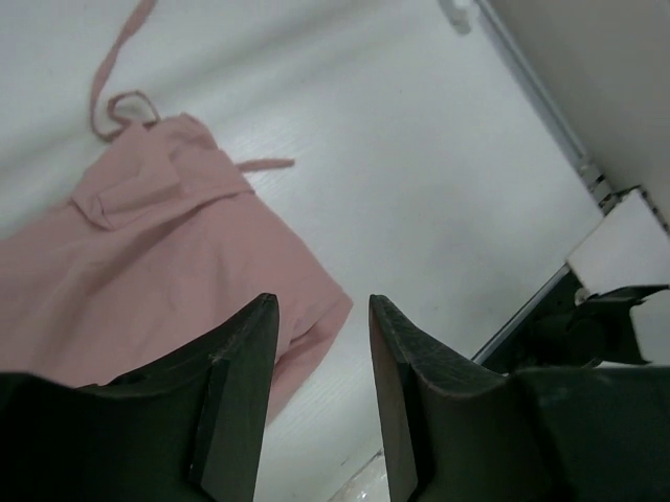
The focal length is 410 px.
Q: What distance separates the spot at (325, 297) from the camera? Give it in millimetres.
A: Roughly 379 mm.
Q: How much distance separates the camera from the spot at (452, 329)? Give it in millimetres.
A: The depth is 476 mm.
Q: Distance of the spot at (250, 77) from the lens? Give it in millimetres.
A: It's about 443 mm away.
